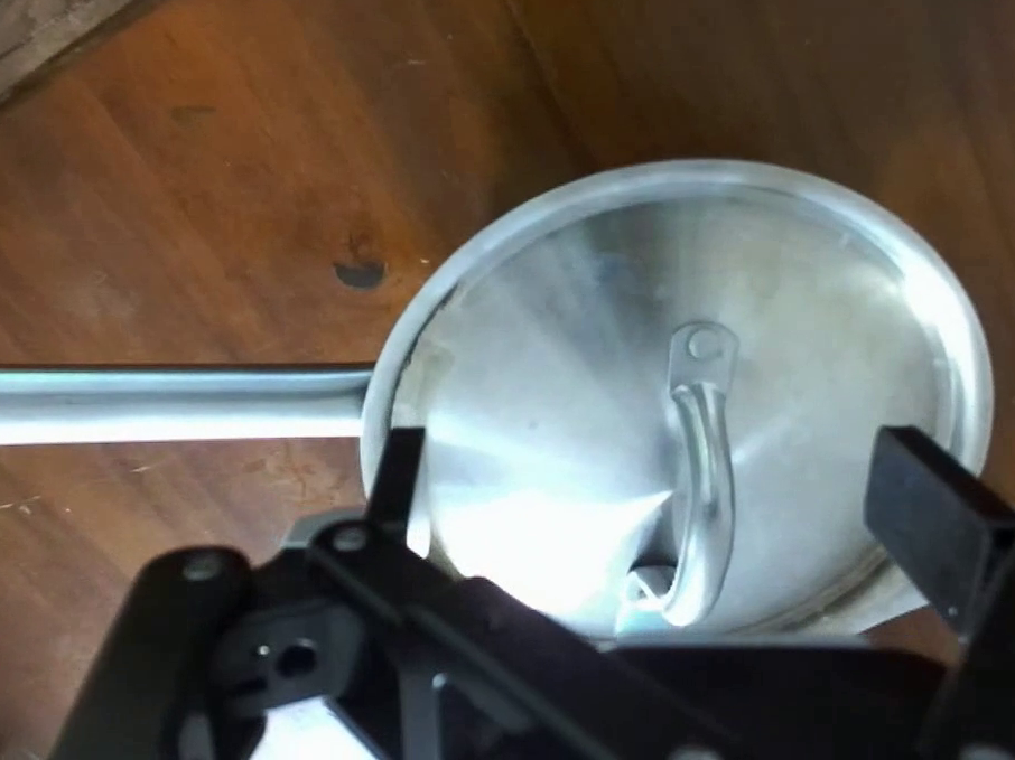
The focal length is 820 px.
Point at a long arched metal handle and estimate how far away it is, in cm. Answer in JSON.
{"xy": [673, 590], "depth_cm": 22.8}
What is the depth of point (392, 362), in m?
0.241
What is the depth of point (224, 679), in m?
0.102
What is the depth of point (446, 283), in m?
0.228
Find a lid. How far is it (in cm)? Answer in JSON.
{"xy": [698, 319], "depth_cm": 23.0}
